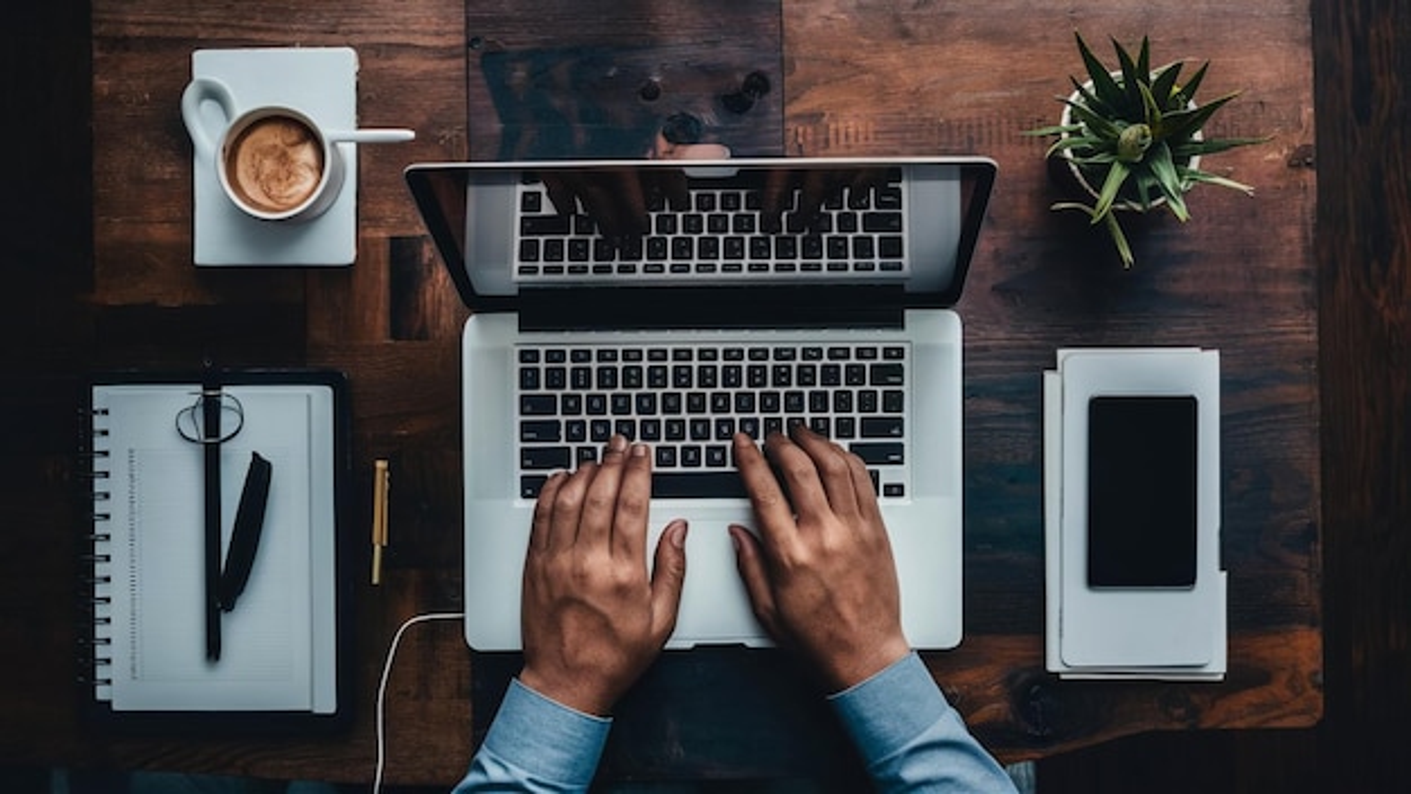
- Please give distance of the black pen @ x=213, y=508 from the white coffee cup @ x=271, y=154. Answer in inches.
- 10 inches.
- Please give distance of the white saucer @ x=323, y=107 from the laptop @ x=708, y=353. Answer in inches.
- 13 inches.
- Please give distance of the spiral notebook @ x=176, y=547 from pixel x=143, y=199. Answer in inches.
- 10 inches.
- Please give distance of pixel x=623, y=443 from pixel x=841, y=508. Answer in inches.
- 6 inches.
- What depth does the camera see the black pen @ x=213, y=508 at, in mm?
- 1077 millimetres.
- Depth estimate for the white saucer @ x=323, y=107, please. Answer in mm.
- 1092 millimetres.
